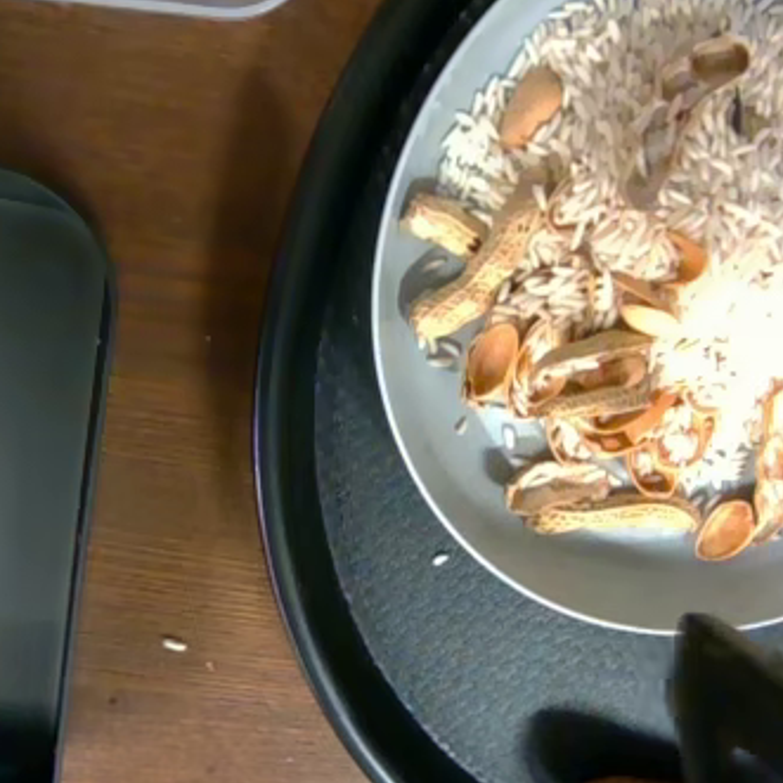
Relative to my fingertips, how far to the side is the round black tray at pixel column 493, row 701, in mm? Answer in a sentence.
The lateral move that lines the hand up with the round black tray at pixel column 493, row 701 is 50 mm to the right.

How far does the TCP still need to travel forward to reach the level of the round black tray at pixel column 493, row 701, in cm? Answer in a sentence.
Depth-wise, along the approach, the round black tray at pixel column 493, row 701 lies in front of the fingers by 10.0 cm.

